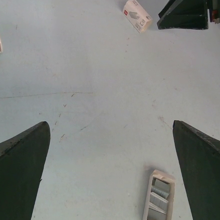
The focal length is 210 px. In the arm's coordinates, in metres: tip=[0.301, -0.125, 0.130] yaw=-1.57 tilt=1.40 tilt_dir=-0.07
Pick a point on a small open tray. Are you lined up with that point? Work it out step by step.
Small open tray: at (146, 205)
Where the gripper would land if it went straight down: (73, 164)
Offset right in the image ~ 0.089 m
Offset up in the image ~ -0.042 m
Image right, in the arm's axes = (cos(yaw), sin(yaw)) = (cos(-1.57), sin(-1.57)) = (0.001, -1.000)
Image up, in the arm's axes = (-sin(yaw), cos(yaw)) = (1.000, 0.001)
Move = offset right * image right + offset up * image up = 0.089 * (0.001, -1.000) + (-0.042) * (1.000, 0.001) = (-0.042, -0.089) m
New position = tip + move = (0.301, -0.125) + (-0.042, -0.089) = (0.259, -0.214) m
Length of the move = sqrt((-0.042)**2 + (-0.089)**2) = 0.098 m
Lined up (within 0.02 m)? 0.098 >= 0.02, so no
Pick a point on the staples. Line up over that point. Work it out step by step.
Staples: at (160, 199)
Where the gripper would land if it went straight down: (73, 164)
Offset right in the image ~ 0.108 m
Offset up in the image ~ -0.036 m
Image right, in the arm's axes = (cos(yaw), sin(yaw)) = (cos(-1.57), sin(-1.57)) = (0.001, -1.000)
Image up, in the arm's axes = (-sin(yaw), cos(yaw)) = (1.000, 0.001)
Move = offset right * image right + offset up * image up = 0.108 * (0.001, -1.000) + (-0.036) * (1.000, 0.001) = (-0.036, -0.108) m
New position = tip + move = (0.301, -0.125) + (-0.036, -0.108) = (0.265, -0.233) m
Length of the move = sqrt((-0.036)**2 + (-0.108)**2) = 0.114 m
Lined up to begin with (within 0.02 m)? 0.114 >= 0.02, so no
